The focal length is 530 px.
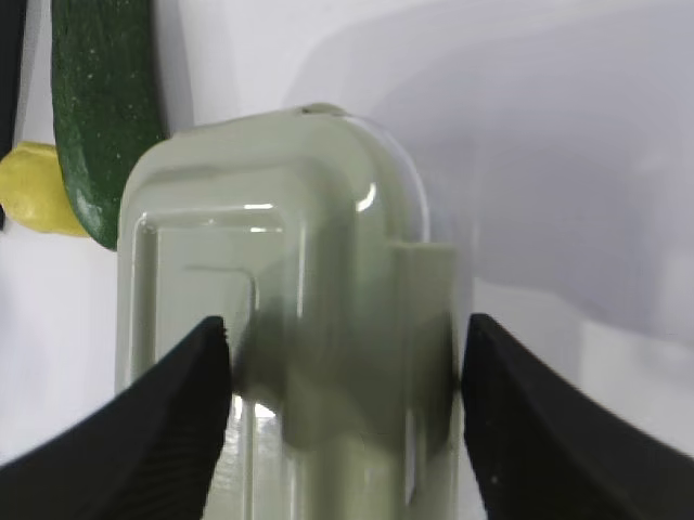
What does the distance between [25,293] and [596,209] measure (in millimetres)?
347

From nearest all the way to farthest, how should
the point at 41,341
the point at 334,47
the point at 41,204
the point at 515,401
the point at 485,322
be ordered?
the point at 515,401 < the point at 485,322 < the point at 334,47 < the point at 41,204 < the point at 41,341

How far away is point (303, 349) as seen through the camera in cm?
10.3

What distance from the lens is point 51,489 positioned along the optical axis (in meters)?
0.061

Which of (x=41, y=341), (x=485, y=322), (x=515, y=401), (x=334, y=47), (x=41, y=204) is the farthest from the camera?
(x=41, y=341)

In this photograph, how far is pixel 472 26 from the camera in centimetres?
15.4

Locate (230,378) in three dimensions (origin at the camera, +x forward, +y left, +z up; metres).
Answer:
(0.114, 0.025, -0.030)

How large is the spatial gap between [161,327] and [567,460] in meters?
0.100

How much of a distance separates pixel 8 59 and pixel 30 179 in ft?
0.486

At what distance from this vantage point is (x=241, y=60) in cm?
21.7

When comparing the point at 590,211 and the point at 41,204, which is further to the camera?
the point at 41,204

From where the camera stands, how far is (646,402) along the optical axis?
12.5 cm

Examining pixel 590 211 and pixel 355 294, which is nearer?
pixel 355 294

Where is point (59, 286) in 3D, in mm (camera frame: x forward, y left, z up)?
(316, 171, -27)

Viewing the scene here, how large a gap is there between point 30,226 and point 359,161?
0.215 meters

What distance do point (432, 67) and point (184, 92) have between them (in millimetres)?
127

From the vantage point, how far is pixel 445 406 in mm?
116

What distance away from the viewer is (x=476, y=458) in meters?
0.107

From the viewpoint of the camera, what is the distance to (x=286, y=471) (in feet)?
0.344

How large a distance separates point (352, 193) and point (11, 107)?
33.9 centimetres

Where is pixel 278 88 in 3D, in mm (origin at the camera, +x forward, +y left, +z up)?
(203, 27, 58)

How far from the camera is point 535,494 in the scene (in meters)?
0.078

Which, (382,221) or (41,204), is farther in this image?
(41,204)
